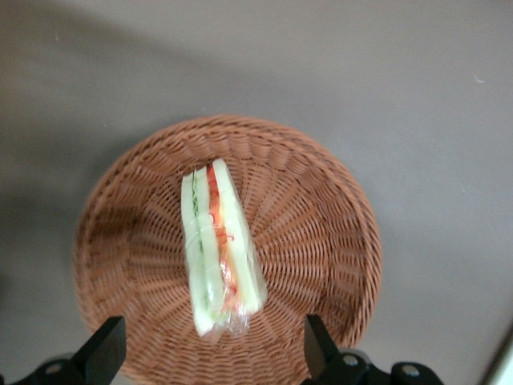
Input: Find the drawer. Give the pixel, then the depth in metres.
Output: I can't spot any drawer.
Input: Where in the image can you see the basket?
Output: [321, 216]
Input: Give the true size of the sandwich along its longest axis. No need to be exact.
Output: It's 0.15m long.
